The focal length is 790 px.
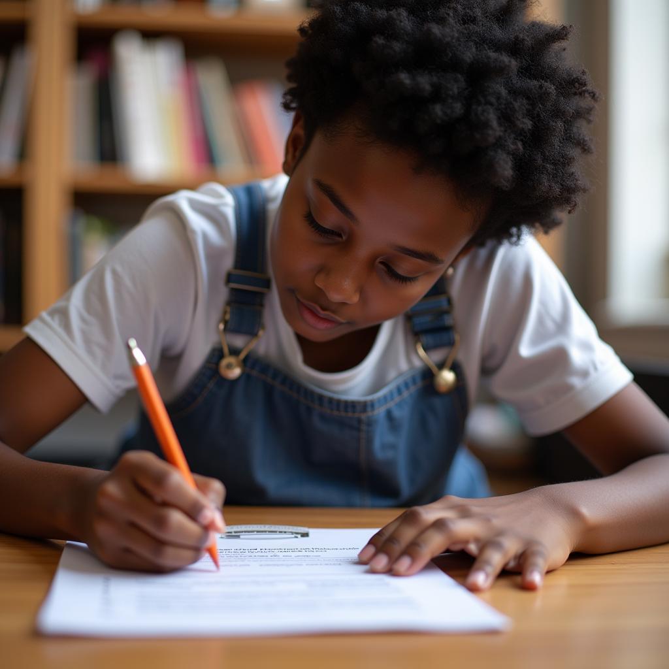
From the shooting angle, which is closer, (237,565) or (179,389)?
(237,565)

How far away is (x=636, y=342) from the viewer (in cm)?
194

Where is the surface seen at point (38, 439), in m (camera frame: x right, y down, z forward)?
(-0.32, 0.11, 0.86)

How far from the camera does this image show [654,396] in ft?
4.27

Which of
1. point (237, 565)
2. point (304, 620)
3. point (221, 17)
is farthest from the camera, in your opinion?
point (221, 17)

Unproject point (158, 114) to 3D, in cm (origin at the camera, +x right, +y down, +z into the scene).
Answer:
(-42, -53, 191)

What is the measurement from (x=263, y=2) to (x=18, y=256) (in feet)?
2.82

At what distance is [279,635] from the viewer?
468 mm

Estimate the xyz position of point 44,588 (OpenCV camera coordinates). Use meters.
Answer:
(-0.20, 0.18, 0.55)

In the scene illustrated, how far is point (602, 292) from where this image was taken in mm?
2158

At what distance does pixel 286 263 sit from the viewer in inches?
32.6

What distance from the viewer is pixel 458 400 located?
3.43ft

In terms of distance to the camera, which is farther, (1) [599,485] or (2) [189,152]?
(2) [189,152]

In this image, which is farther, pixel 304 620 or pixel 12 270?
pixel 12 270

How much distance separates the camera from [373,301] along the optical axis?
81cm

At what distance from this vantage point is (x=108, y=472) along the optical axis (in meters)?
0.66

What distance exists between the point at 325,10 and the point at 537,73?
0.24 meters

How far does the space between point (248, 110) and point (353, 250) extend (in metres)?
1.31

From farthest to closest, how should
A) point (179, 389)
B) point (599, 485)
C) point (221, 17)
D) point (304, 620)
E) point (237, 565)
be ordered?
1. point (221, 17)
2. point (179, 389)
3. point (599, 485)
4. point (237, 565)
5. point (304, 620)

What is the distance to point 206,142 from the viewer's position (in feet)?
6.41

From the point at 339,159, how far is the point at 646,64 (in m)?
1.67

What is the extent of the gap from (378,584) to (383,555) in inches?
1.8

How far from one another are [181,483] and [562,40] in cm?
60
